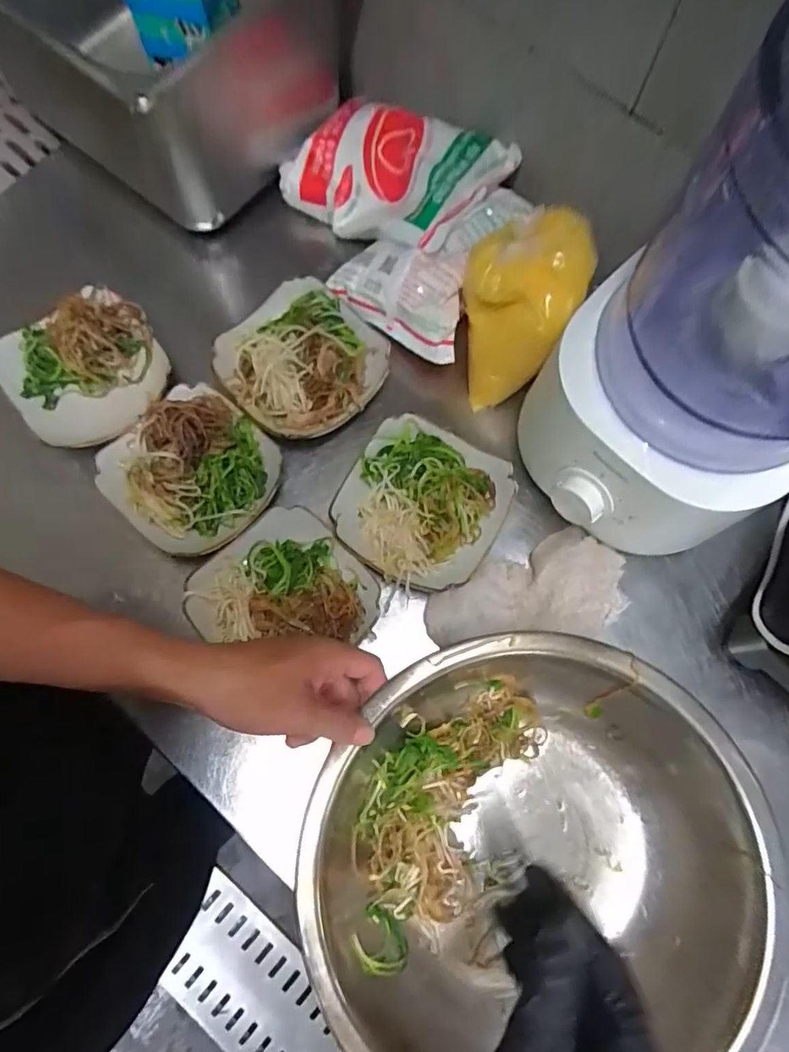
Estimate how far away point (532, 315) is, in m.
0.406
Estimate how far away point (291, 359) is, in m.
0.459
